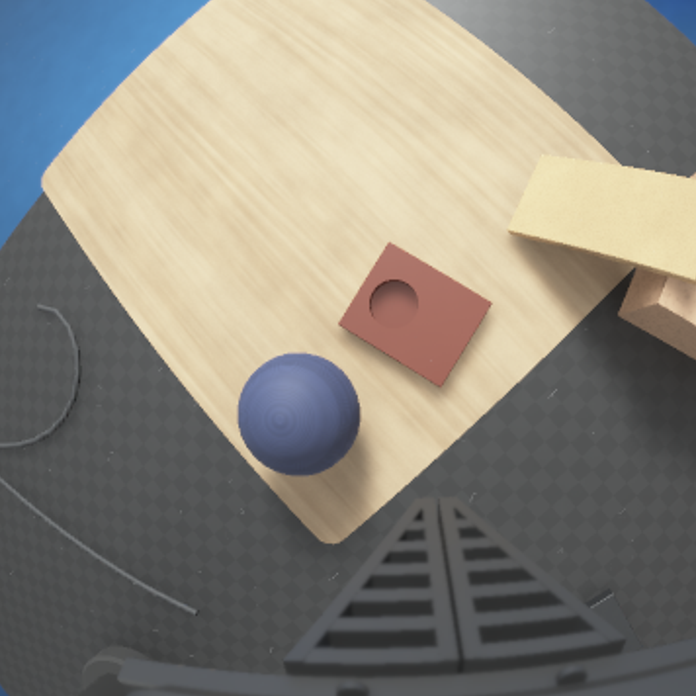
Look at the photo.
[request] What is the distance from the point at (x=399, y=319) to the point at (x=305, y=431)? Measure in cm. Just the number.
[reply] 9.4
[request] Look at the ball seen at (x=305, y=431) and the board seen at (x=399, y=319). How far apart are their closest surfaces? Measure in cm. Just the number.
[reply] 2.4
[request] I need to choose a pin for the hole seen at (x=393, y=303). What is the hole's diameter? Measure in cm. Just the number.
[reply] 2.9
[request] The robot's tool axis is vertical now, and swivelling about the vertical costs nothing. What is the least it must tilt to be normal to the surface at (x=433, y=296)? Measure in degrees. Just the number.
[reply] 0
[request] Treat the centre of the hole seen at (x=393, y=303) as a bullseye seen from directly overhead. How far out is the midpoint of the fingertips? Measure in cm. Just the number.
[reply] 8.0
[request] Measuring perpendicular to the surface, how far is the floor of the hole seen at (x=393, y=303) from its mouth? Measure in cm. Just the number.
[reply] 0.7
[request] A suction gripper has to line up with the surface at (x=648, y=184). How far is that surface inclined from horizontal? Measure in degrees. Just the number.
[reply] 38
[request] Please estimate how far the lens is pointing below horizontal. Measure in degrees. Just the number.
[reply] 79
